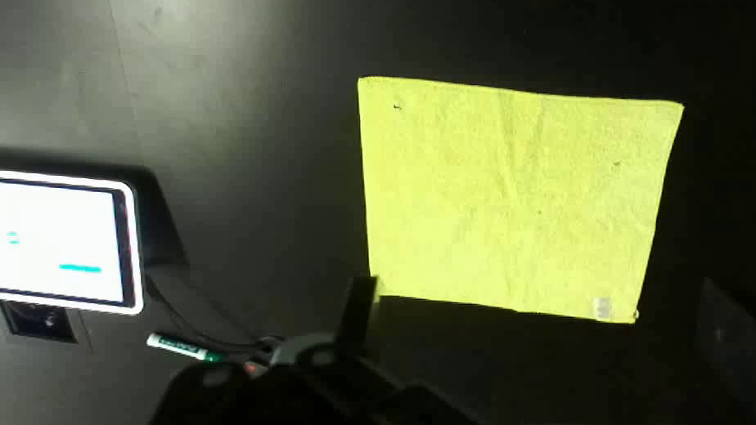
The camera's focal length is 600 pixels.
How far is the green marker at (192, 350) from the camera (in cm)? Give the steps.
True size ≈ 12.8 cm
Endpoints: (147, 338), (222, 358)
Size in the image = √((222 − 147)² + (358 − 338)²) = 78 px
Distance = focal length × true size ÷ size in the image = 600 × 12.8 ÷ 78 = 98.5 cm
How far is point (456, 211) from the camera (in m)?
0.771
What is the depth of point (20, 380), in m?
1.138
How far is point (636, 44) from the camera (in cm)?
63.3
